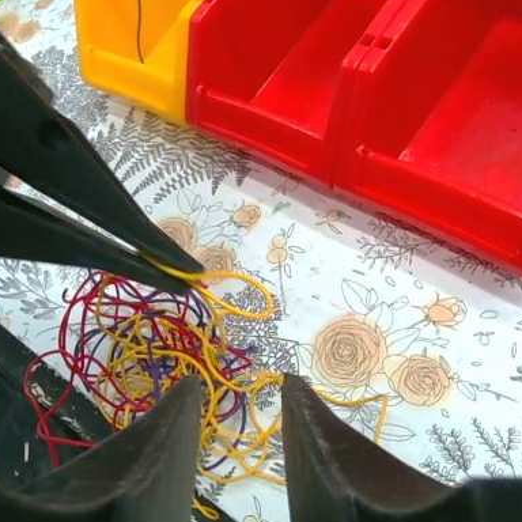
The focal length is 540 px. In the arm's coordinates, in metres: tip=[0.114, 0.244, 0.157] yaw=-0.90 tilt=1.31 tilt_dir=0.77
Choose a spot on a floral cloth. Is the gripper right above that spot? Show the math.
Floral cloth: pixel (511, 375)
Spot straight below the gripper: (344, 465)
Offset right in the picture ≈ 0.085 m
Offset up in the picture ≈ 0.038 m
Picture right, in the arm's axes = (cos(yaw), sin(yaw)) = (cos(-0.90), sin(-0.90)) = (0.622, -0.783)
Picture up, in the arm's axes = (-sin(yaw), cos(yaw)) = (0.783, 0.622)
Move = offset right × picture right + offset up × picture up = 0.085 × (0.622, -0.783) + 0.038 × (0.783, 0.622) = (0.083, -0.043) m
Goal = tip + move = (0.114, 0.244) + (0.083, -0.043) = (0.197, 0.201) m
Distance to move = √(0.083² + (-0.043)²) = 0.093 m
Lined up (within 0.02 m)? 0.093 ≥ 0.02, so no
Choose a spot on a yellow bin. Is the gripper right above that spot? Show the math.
Yellow bin: pixel (133, 29)
Spot straight below the gripper: (344, 465)
Offset right in the picture ≈ -0.137 m
Offset up in the picture ≈ 0.341 m
Picture right, in the arm's axes = (cos(yaw), sin(yaw)) = (cos(-0.90), sin(-0.90)) = (0.622, -0.783)
Picture up, in the arm's axes = (-sin(yaw), cos(yaw)) = (0.783, 0.622)
Move = offset right × picture right + offset up × picture up = -0.137 × (0.622, -0.783) + 0.341 × (0.783, 0.622) = (0.182, 0.319) m
Goal = tip + move = (0.114, 0.244) + (0.182, 0.319) = (0.296, 0.563) m
Distance to move = √(0.182² + 0.319²) = 0.367 m
Lined up (within 0.02 m)? 0.367 ≥ 0.02, so no
